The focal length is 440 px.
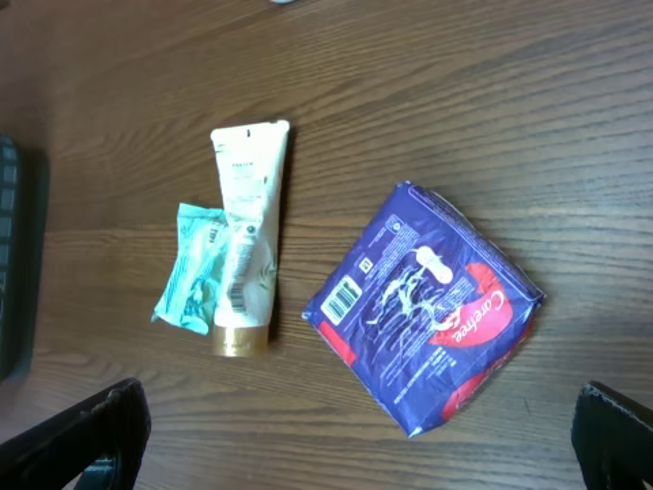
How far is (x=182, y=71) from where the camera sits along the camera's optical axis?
51.0 centimetres

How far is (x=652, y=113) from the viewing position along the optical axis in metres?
0.262

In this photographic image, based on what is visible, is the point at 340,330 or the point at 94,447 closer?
the point at 94,447

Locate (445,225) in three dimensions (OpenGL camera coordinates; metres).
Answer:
(0.077, 0.013, -0.277)

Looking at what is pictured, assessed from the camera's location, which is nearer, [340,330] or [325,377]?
[340,330]

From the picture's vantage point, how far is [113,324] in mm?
555

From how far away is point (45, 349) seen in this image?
0.637 m

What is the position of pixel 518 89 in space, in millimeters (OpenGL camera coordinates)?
(139, 113, -308)

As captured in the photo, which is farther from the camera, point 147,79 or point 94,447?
point 147,79

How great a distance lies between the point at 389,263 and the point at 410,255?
15mm

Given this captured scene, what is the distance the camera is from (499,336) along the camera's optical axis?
255 millimetres

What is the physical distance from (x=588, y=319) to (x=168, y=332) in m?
0.415

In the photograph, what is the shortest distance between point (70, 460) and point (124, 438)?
1.6cm

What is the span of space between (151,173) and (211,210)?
12.9 centimetres

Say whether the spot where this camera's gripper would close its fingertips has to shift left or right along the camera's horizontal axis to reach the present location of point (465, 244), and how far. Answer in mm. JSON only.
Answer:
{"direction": "right", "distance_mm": 80}

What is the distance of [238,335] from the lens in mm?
367

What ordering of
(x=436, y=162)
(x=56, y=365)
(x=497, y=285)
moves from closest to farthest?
(x=497, y=285), (x=436, y=162), (x=56, y=365)

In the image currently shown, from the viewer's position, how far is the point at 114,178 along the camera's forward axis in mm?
569

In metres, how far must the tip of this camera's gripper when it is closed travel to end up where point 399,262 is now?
0.199

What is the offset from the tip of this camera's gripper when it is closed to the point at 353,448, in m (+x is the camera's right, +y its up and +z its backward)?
(0.016, -0.136, -0.273)

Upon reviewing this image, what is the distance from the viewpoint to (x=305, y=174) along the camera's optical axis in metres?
0.409

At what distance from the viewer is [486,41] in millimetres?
323

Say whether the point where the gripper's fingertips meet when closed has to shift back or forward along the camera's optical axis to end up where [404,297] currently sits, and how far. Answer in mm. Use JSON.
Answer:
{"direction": "forward", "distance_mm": 188}

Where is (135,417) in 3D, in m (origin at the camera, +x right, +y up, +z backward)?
(-0.040, -0.036, -0.094)

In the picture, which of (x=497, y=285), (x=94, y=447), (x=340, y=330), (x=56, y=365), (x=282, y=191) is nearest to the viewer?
(x=94, y=447)

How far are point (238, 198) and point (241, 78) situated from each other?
0.480 feet

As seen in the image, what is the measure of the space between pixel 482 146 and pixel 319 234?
0.518ft
